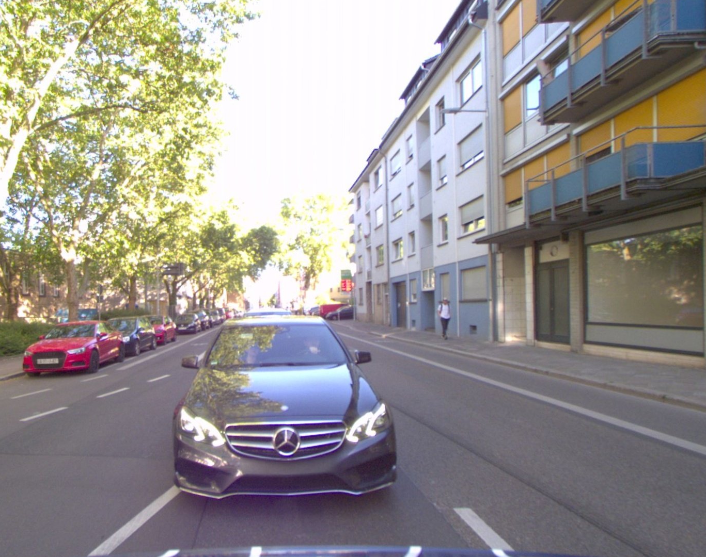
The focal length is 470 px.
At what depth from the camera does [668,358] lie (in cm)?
1174

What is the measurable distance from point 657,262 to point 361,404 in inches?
527

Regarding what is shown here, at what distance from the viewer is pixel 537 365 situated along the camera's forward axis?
43.0ft

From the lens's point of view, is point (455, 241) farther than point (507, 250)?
Yes

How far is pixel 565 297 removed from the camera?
15.2m

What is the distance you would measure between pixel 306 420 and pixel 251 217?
48448 mm

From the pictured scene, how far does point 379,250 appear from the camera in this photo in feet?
124

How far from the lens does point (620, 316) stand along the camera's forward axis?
47.6ft

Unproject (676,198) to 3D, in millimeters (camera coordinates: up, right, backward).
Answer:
(1511, 6152, -11012)

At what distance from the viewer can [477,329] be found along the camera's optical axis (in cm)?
2078

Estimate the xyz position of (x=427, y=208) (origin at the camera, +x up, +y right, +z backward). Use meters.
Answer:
(3.62, 3.54, -26.57)

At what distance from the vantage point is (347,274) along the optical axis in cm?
6331

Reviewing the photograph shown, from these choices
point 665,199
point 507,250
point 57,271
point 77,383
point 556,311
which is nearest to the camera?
point 77,383

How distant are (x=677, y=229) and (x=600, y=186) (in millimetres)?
1799

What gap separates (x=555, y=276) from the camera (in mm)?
15687

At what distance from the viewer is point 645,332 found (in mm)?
12375

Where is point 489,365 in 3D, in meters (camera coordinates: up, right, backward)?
(-2.52, 3.64, -14.18)

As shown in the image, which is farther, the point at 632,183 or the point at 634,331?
the point at 634,331

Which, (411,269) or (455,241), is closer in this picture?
(455,241)

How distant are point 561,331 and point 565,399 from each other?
6611 mm

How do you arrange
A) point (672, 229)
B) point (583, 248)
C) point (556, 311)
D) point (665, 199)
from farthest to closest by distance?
point (556, 311)
point (583, 248)
point (672, 229)
point (665, 199)

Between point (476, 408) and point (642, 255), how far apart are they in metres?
9.02

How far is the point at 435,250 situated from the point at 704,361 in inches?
588
